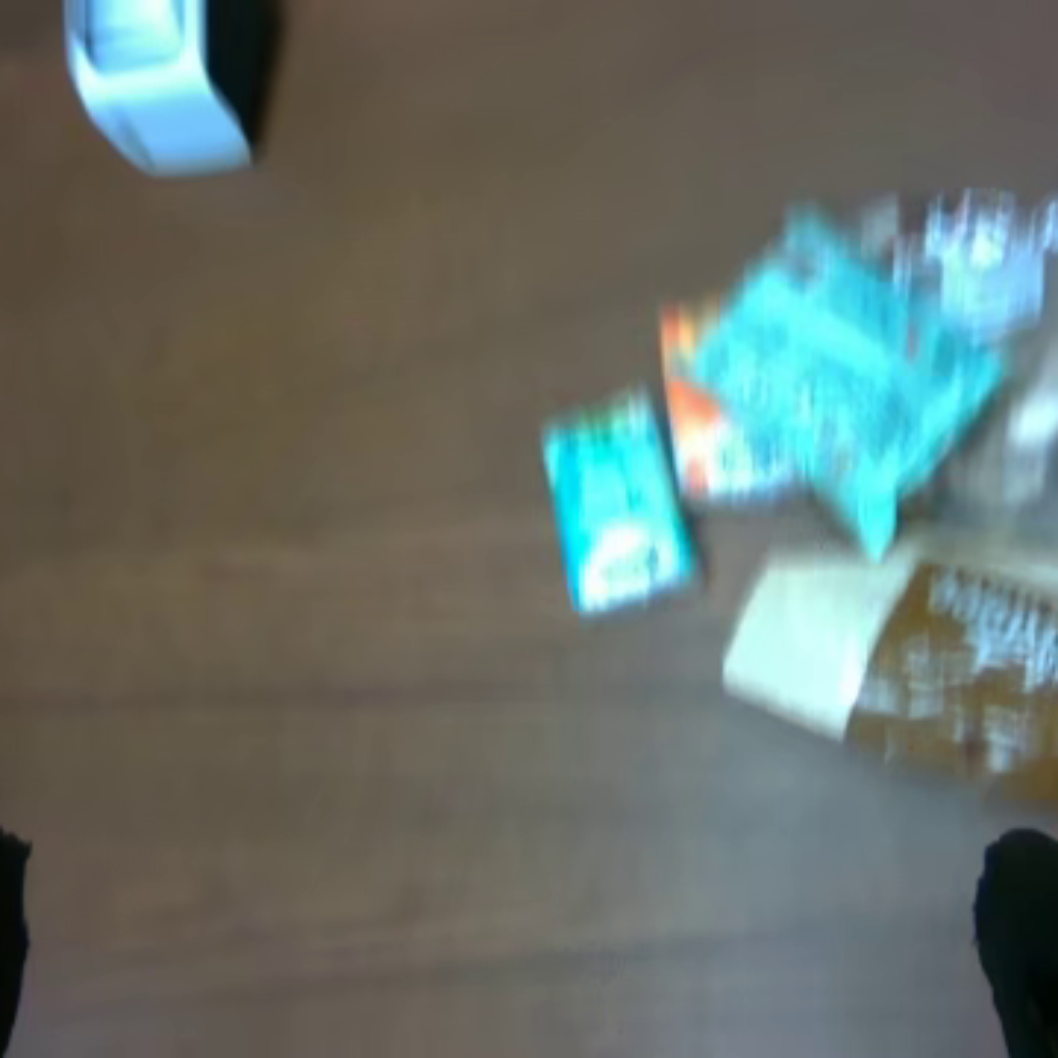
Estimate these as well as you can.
Jaw opening for the small teal pack at pixel x=606, y=459? Report lengths in inches. Answer: 1.9 in
Determine the length of the small teal pack at pixel x=606, y=459. Report lengths in inches. Answer: 3.1 in
